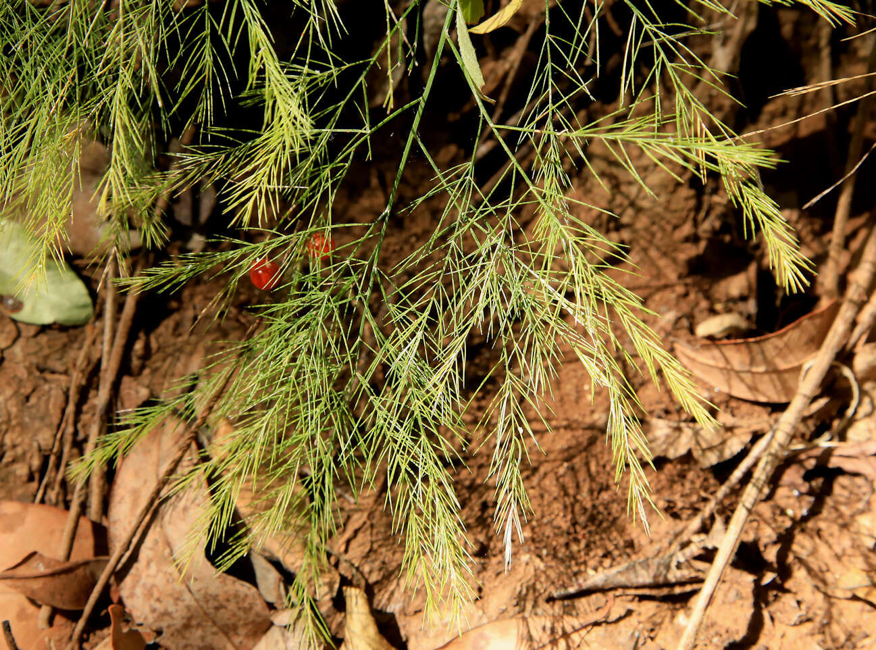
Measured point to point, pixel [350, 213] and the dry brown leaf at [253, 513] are 3.7 in apart.
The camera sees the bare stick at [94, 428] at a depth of 10.1 in.
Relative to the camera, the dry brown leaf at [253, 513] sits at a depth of 9.3 in.
